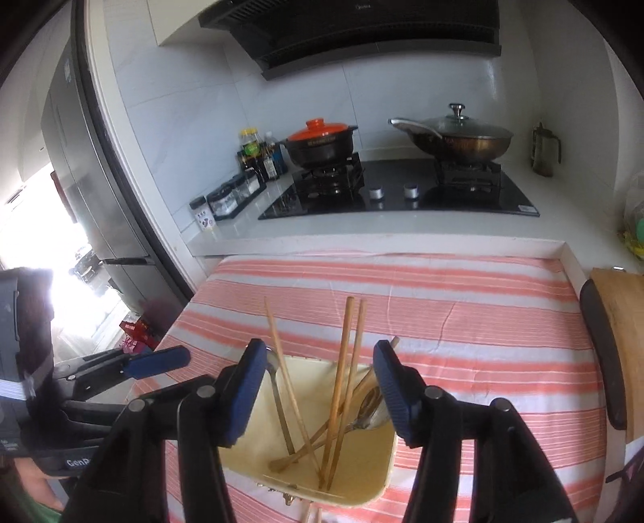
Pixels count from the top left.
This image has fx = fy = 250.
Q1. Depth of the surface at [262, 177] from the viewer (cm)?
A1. 93.7 cm

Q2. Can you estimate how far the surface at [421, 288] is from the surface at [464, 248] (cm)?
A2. 13.6 cm

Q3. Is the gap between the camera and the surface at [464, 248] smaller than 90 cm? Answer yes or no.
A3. yes

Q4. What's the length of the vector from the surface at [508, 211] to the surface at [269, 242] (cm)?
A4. 59.2 cm

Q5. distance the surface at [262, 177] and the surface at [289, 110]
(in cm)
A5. 32.3 cm

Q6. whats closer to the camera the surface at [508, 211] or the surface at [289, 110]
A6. the surface at [508, 211]

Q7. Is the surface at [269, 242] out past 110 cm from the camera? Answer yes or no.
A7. no

